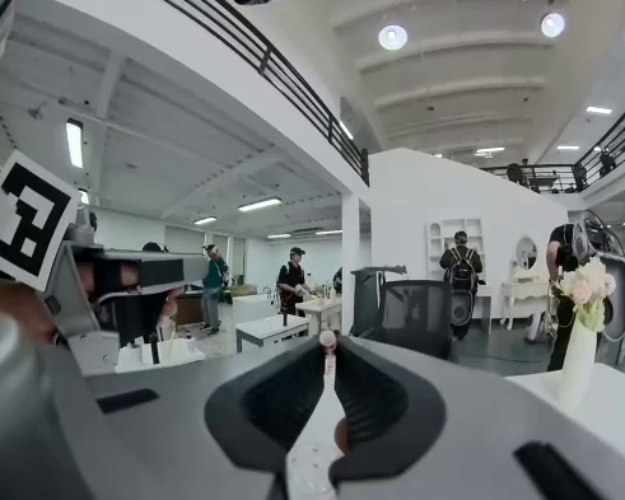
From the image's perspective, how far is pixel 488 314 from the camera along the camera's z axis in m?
2.359

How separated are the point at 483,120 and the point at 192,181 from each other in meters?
8.963

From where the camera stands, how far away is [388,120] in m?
5.744

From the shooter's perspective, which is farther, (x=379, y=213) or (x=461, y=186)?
(x=379, y=213)

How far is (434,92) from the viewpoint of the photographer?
13.289 feet

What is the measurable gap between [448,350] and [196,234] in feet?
25.945

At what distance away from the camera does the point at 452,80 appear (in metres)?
3.595

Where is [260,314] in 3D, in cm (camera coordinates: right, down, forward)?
(-133.6, 164.8, 474.1)

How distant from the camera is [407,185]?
3.601m

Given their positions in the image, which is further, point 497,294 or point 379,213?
point 379,213

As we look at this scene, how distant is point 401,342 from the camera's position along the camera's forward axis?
1.087 metres

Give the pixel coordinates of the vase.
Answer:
[581, 350]

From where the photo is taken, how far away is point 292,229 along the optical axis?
6872 mm

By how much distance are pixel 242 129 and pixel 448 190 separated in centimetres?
367.3

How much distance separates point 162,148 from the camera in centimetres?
231.4

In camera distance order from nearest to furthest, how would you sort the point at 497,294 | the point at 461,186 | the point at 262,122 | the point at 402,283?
the point at 402,283, the point at 262,122, the point at 497,294, the point at 461,186

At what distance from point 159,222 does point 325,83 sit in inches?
252.42

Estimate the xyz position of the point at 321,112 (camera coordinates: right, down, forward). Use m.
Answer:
(0.112, -2.311, 2.806)
